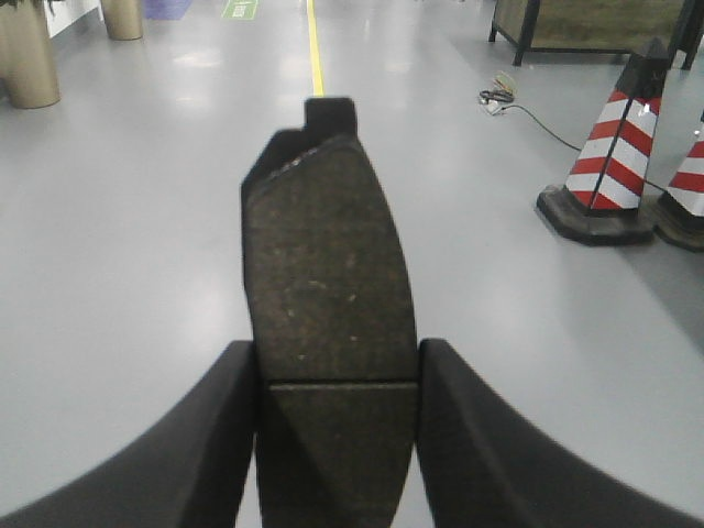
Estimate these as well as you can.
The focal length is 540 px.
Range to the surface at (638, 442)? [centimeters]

126.8

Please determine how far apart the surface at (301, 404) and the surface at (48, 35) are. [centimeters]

320.4

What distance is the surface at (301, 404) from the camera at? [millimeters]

119

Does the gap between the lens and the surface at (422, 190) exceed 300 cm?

no

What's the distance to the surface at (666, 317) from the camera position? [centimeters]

163.5

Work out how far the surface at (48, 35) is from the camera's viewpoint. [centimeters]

276.2

